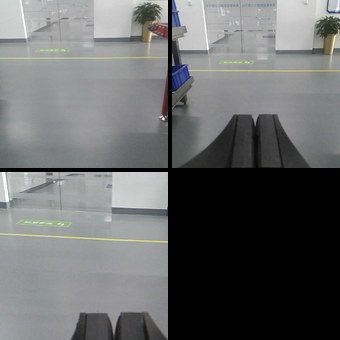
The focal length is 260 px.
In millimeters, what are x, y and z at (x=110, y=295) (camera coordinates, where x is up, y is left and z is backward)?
(-293, -197, -1926)

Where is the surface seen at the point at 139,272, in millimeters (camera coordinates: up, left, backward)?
(-144, -491, -2289)

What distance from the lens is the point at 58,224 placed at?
3.74m

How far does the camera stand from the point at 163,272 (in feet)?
7.49

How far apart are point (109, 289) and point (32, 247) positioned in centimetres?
120.2

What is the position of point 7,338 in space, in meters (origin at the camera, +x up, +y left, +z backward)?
(-0.465, 0.426, -1.531)

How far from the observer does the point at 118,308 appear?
5.809ft

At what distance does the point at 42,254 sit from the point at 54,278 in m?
0.57

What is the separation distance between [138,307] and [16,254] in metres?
1.44

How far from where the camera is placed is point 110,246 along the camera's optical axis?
2916mm

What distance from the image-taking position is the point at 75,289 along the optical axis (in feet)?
6.65

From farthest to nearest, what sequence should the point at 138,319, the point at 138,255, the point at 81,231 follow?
1. the point at 81,231
2. the point at 138,255
3. the point at 138,319

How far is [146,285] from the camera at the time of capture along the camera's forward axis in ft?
6.76

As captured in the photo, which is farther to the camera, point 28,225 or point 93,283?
point 28,225

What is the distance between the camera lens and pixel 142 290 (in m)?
1.99

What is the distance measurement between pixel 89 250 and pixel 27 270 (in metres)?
0.72

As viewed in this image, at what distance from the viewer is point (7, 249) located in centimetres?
282.4

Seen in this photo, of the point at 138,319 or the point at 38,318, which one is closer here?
the point at 138,319

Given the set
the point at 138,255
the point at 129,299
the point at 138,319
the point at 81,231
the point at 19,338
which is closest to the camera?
the point at 138,319

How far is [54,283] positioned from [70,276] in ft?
0.54

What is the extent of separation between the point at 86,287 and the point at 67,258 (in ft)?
2.01

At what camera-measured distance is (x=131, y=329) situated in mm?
104

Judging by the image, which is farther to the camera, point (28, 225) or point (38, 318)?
point (28, 225)
